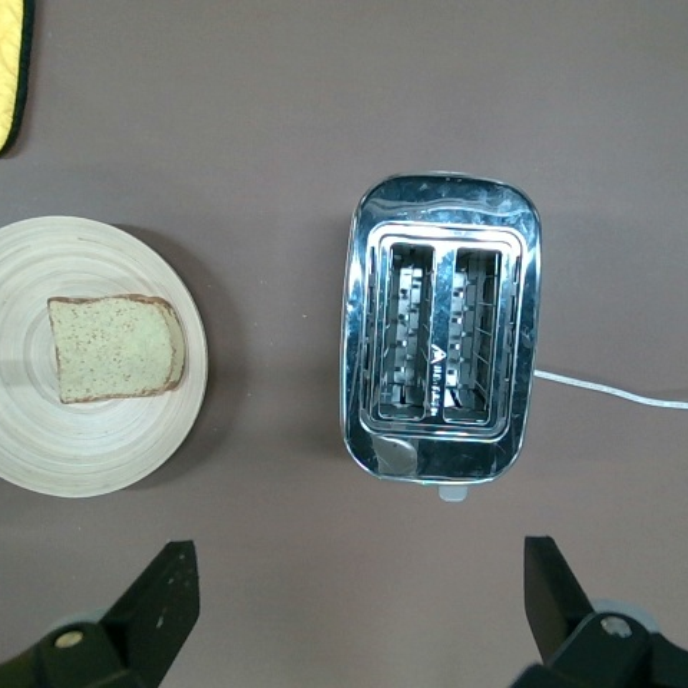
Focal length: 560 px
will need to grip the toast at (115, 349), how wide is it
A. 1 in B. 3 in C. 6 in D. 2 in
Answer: C
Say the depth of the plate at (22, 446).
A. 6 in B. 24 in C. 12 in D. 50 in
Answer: B
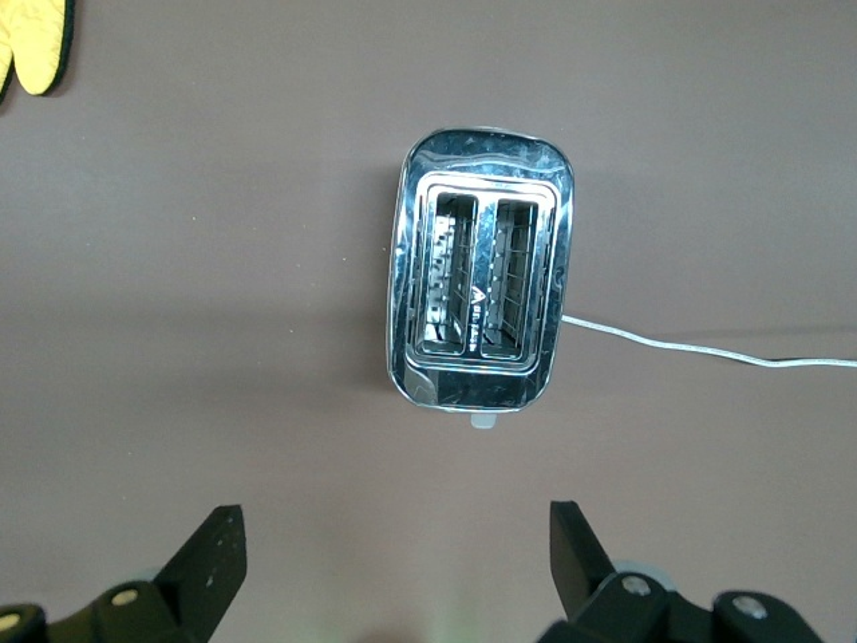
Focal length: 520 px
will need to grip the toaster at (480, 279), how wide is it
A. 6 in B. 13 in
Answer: A
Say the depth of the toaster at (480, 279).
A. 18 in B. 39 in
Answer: A
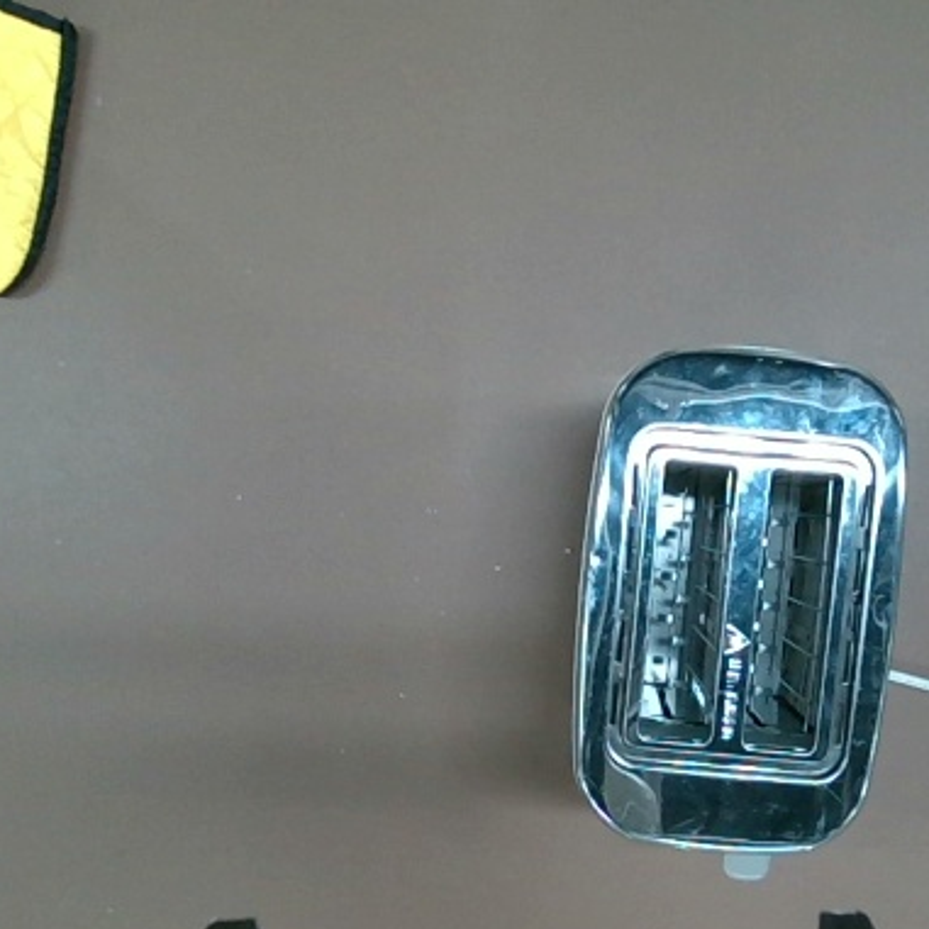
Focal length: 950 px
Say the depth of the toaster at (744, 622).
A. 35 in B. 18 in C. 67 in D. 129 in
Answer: B
